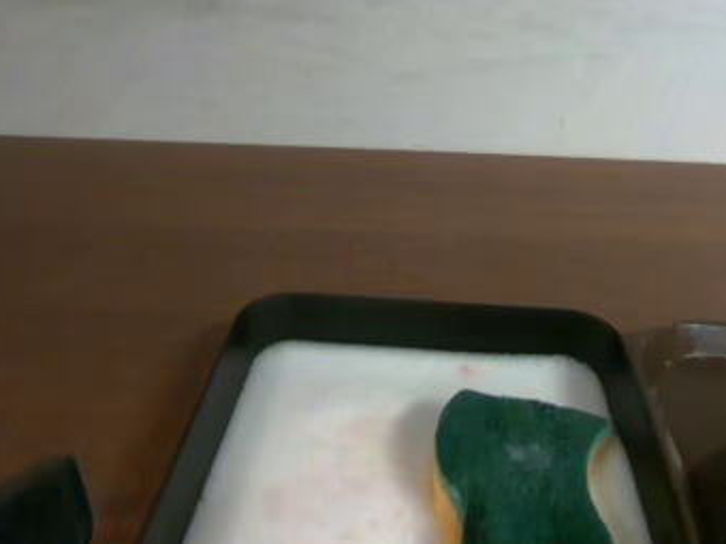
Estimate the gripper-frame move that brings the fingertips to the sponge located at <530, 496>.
Right by 1.5 inches, down by 5.2 inches, forward by 4.9 inches
